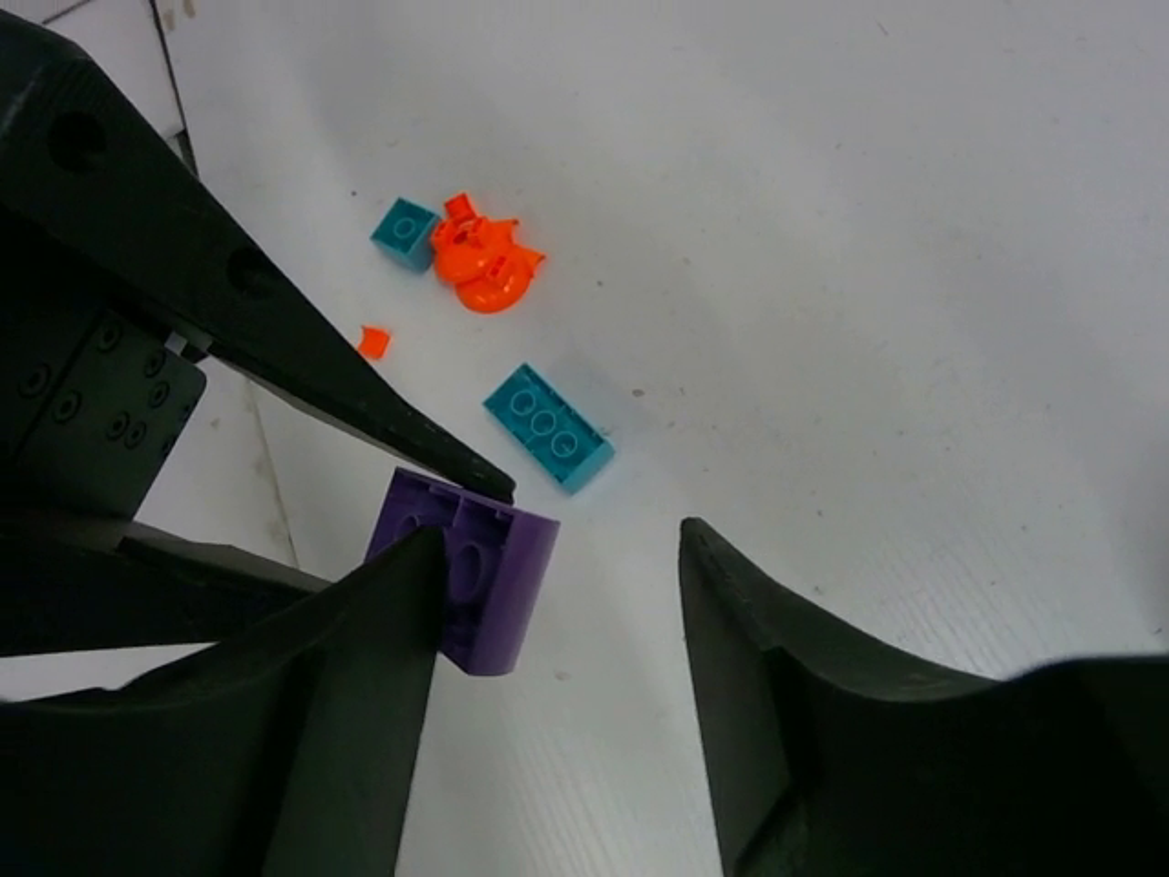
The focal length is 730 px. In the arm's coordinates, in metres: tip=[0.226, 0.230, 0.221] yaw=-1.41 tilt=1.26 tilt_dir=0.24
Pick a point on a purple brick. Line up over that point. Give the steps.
Purple brick: at (501, 543)
Going straight down, the gripper lands at: (563, 537)
Offset right in the image ≈ -0.012 m
Offset up in the image ≈ -0.001 m
Image right, in the arm's axes = (cos(yaw), sin(yaw)) = (cos(-1.41), sin(-1.41)) = (0.160, -0.987)
Image up, in the arm's axes = (-sin(yaw), cos(yaw)) = (0.987, 0.160)
Move = offset right * image right + offset up * image up = -0.012 * (0.160, -0.987) + (-0.001) * (0.987, 0.160) = (-0.003, 0.012) m
Goal = tip + move = (0.226, 0.230) + (-0.003, 0.012) = (0.223, 0.242) m
Distance to move = sqrt((-0.003)^2 + 0.012^2) = 0.012 m
Lined up already (within 0.02 m)? 0.012 < 0.02, so yes
